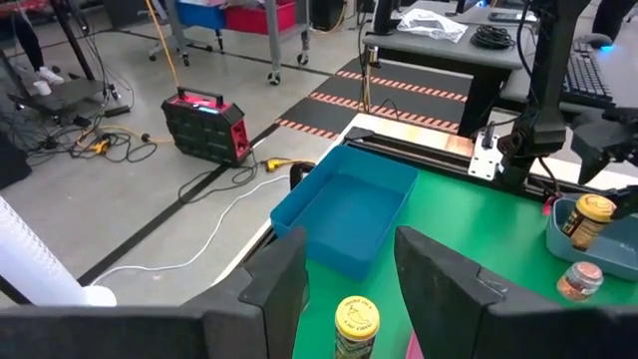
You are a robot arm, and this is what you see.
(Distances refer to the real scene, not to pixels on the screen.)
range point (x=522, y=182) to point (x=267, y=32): 280cm
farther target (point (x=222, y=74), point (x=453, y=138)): Point (x=222, y=74)
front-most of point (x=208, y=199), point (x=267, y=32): Point (x=208, y=199)
